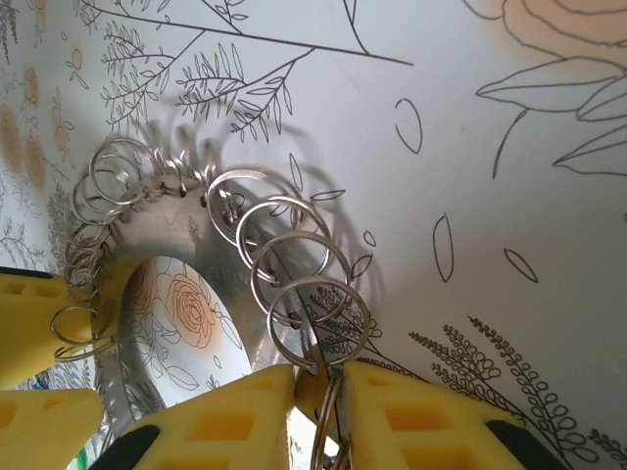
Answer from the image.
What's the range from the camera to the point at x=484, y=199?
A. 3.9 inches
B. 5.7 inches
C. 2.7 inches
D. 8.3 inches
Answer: C. 2.7 inches
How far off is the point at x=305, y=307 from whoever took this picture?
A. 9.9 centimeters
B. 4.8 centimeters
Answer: A. 9.9 centimeters
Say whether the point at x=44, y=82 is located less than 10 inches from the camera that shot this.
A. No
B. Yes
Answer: B. Yes
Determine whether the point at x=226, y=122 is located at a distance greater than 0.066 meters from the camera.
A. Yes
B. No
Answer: A. Yes
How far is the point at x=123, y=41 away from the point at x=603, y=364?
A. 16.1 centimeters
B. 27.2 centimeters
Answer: A. 16.1 centimeters
